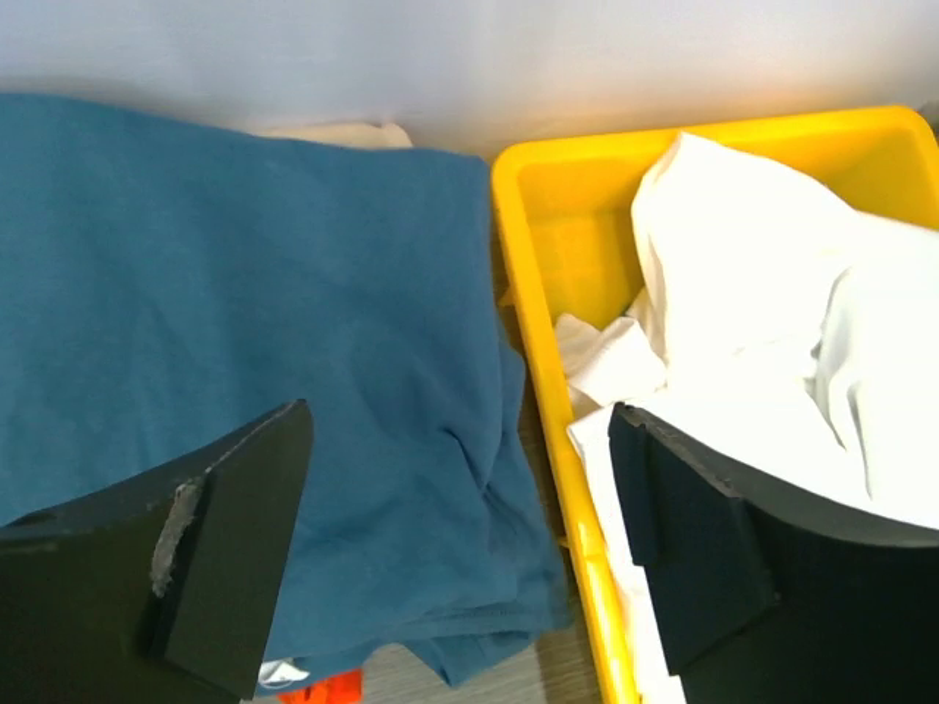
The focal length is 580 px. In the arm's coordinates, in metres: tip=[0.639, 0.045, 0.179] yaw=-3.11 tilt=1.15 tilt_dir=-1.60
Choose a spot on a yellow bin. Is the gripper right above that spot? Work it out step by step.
Yellow bin: pixel (562, 191)
Where the gripper would land: (437, 453)
Gap right in the picture ≈ 0.062 m
Gap up in the picture ≈ 0.136 m
Picture right, in the arm's axes = (cos(yaw), sin(yaw)) = (cos(-3.11), sin(-3.11)) = (-1.000, -0.032)
Picture up, in the arm's axes = (-sin(yaw), cos(yaw)) = (0.032, -1.000)
Move = gap right * picture right + gap up * picture up = 0.062 * (-1.000, -0.032) + 0.136 * (0.032, -1.000) = (-0.058, -0.138) m
Goal = tip + move = (0.639, 0.045) + (-0.058, -0.138) = (0.581, -0.093) m
Length of the move = sqrt((-0.058)^2 + (-0.138)^2) = 0.150 m
Lined up (within 0.02 m)? 0.150 >= 0.02, so no
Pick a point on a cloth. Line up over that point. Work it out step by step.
Cloth: pixel (200, 277)
Where the gripper would land: (437, 453)
Gap right in the picture ≈ -0.099 m
Gap up in the picture ≈ 0.068 m
Picture right, in the arm's axes = (cos(yaw), sin(yaw)) = (cos(-3.11), sin(-3.11)) = (-1.000, -0.032)
Picture up, in the arm's axes = (-sin(yaw), cos(yaw)) = (0.032, -1.000)
Move = gap right * picture right + gap up * picture up = -0.099 * (-1.000, -0.032) + 0.068 * (0.032, -1.000) = (0.101, -0.065) m
Goal = tip + move = (0.639, 0.045) + (0.101, -0.065) = (0.740, -0.020) m
Length of the move = sqrt(0.101^2 + (-0.065)^2) = 0.120 m
Already lined up (within 0.02 m)? 0.120 >= 0.02, so no
